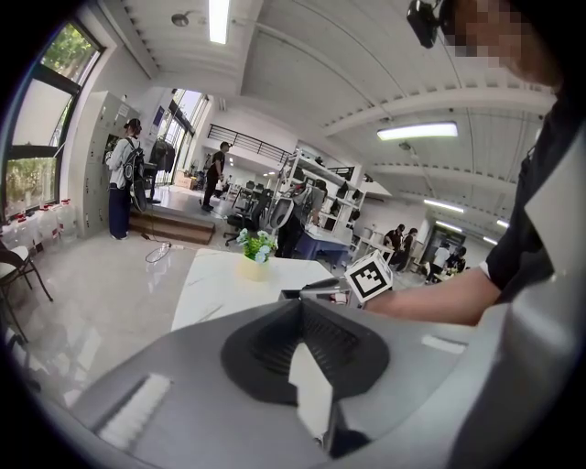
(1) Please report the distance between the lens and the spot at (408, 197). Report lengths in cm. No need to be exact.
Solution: 412 centimetres
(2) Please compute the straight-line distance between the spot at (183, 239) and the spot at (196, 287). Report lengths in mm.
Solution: 2139 millimetres
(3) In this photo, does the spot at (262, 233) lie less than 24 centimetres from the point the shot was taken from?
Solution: No
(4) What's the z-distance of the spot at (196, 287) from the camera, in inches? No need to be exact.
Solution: 14 inches
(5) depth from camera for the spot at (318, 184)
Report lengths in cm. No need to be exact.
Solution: 275 centimetres
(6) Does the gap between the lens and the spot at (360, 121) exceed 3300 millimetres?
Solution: No
